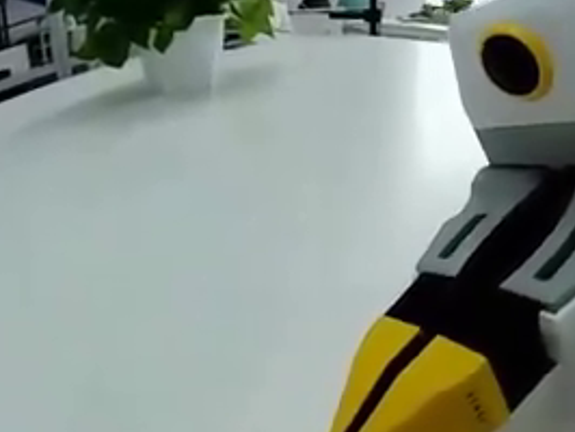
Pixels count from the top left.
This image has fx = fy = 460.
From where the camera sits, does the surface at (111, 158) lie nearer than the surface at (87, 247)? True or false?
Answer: false
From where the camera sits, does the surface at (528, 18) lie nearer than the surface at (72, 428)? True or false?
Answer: true
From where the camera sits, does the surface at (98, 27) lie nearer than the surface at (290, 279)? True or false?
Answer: false
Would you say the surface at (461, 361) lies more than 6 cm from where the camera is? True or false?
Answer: true
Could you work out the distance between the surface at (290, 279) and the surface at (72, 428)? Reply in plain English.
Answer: Measured in 3D, the distance from the surface at (290, 279) to the surface at (72, 428) is 13.7 cm.
